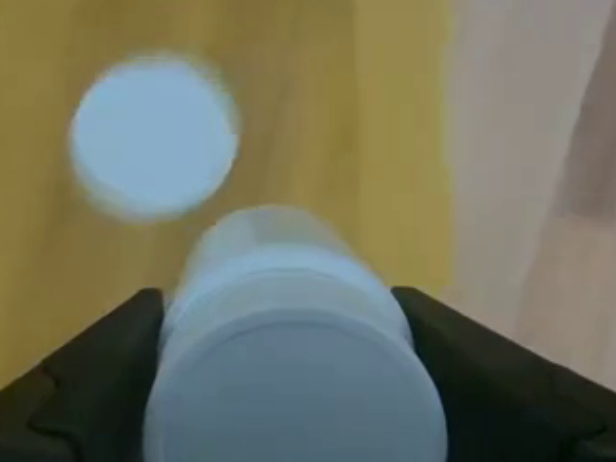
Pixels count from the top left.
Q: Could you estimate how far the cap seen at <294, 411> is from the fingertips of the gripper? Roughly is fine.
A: 0.04 metres.
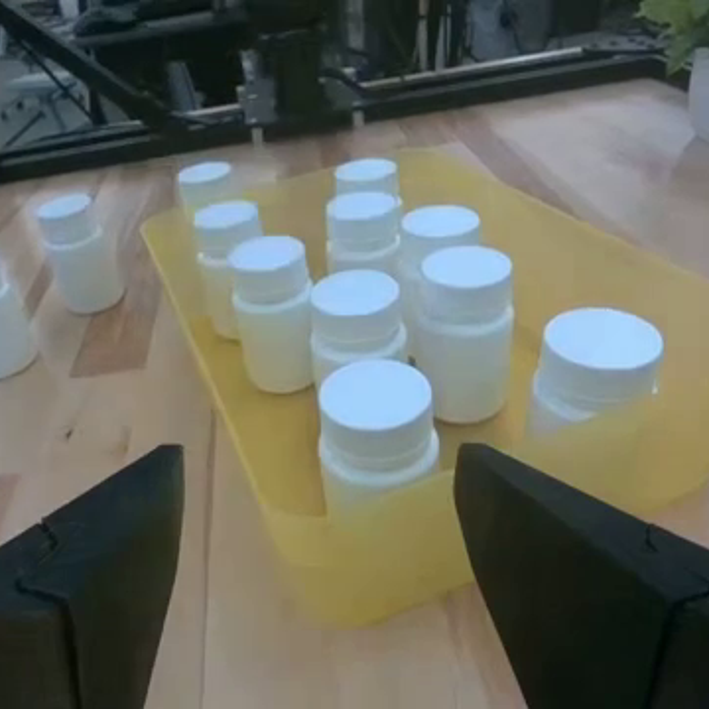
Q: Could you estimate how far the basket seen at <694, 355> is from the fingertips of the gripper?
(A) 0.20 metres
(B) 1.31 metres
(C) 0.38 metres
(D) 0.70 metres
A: (A)
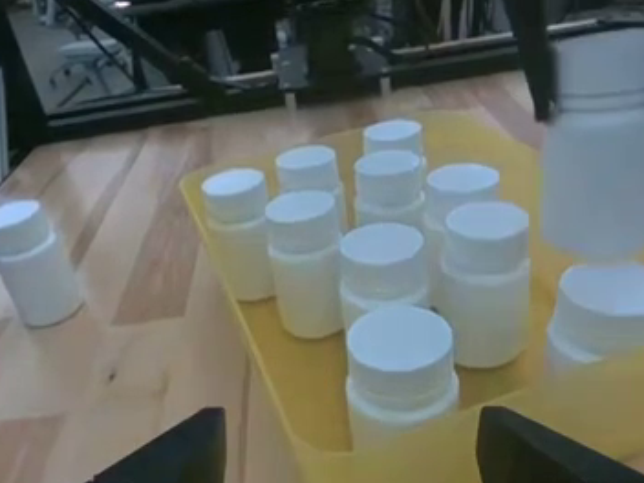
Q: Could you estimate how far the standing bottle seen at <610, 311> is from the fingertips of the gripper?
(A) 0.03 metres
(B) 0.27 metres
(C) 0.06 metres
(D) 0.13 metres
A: (D)
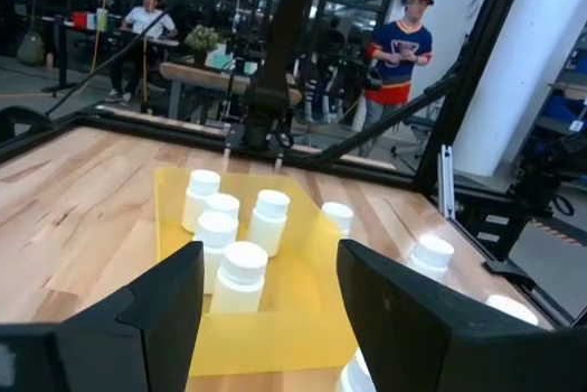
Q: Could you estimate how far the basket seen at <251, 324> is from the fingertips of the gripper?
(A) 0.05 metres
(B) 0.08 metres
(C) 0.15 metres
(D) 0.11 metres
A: (C)
